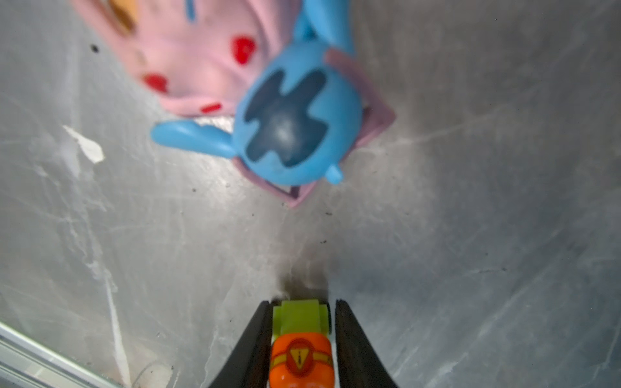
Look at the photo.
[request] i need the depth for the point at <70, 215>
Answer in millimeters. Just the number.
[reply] 89
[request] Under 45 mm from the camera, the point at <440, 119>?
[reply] No.
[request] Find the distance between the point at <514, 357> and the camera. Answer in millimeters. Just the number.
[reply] 134
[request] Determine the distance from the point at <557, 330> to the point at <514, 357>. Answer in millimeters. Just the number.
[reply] 29
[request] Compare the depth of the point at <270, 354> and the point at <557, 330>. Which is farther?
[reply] point at <557, 330>
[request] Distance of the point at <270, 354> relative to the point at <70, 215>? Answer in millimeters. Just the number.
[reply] 97
